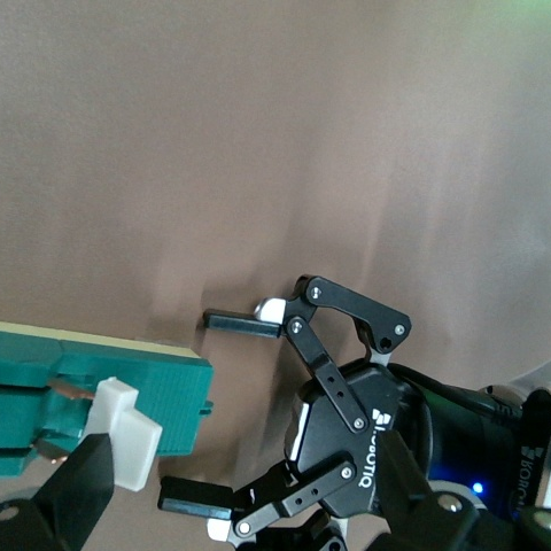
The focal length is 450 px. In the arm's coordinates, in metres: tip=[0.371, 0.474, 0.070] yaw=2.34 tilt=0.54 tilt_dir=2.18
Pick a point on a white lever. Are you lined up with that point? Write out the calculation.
White lever: pixel (129, 434)
Where the gripper would land: (199, 393)
Error right in the image ≈ -0.040 m
Error up in the image ≈ 0.012 m (measured in the arm's xy plane; from this camera angle, the point appears below the landing spot)
Image right, in the arm's axes = (cos(yaw), sin(yaw)) = (cos(2.34), sin(2.34)) = (-0.696, 0.718)
Image up, in the arm's axes = (-sin(yaw), cos(yaw)) = (-0.718, -0.696)
Move = error right * image right + error up * image up = -0.040 * (-0.696, 0.718) + 0.012 * (-0.718, -0.696) = (0.019, -0.037) m
Goal = tip + move = (0.371, 0.474) + (0.019, -0.037) = (0.390, 0.437) m
Length of the move = sqrt(0.019^2 + (-0.037)^2) = 0.042 m
Lined up (within 0.02 m)? 0.042 >= 0.02, so no
